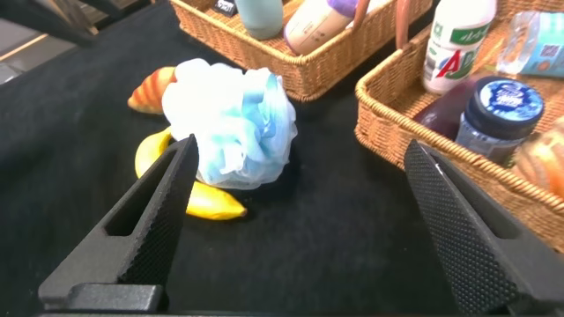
**Question:** Can you tell me whether pixel (508, 196) or pixel (302, 99) is closer to the camera?
**Answer:** Pixel (508, 196) is closest.

**Question:** which one closer to camera, pixel (126, 184) or pixel (529, 168)?
**Answer:** Pretty sure it's pixel (529, 168).

**Question:** I'd like to know which is nearer the camera: pixel (512, 180) or pixel (65, 103).
**Answer:** It's pixel (512, 180).

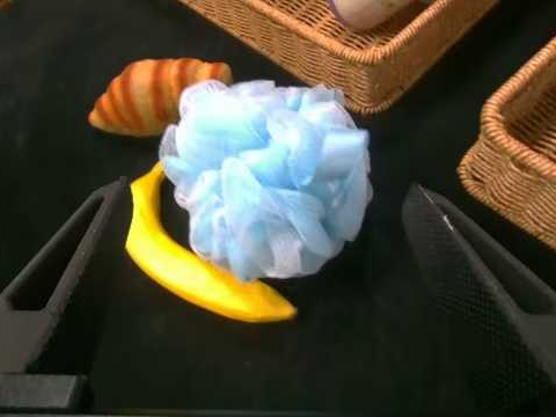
**Question:** Can you tell me whether pixel (516, 21) or pixel (436, 287) is closer to the camera?
**Answer:** Pixel (436, 287) is closest.

**Question:** which one closer to camera, pixel (306, 60) or pixel (185, 52)?
**Answer:** Pretty sure it's pixel (306, 60).

**Question:** I'd like to know which is nearer the camera: pixel (244, 221) or pixel (131, 93).
**Answer:** It's pixel (244, 221).

